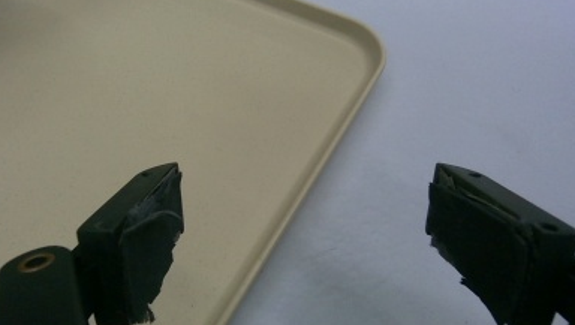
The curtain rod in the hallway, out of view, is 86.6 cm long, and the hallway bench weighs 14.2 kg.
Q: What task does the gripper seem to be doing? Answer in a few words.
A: Possibly reaching for a tray
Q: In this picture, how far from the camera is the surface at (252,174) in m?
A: 0.170 m
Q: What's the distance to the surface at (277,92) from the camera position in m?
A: 0.196 m
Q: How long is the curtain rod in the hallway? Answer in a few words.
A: 86.6 cm
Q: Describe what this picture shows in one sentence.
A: Two dark, worn gripper fingers are open above a beige tray with a rounded corner, which sits on a pale surface.
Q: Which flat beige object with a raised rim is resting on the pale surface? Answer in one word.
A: Tray
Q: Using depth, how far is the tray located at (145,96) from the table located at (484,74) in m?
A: 0.213 m
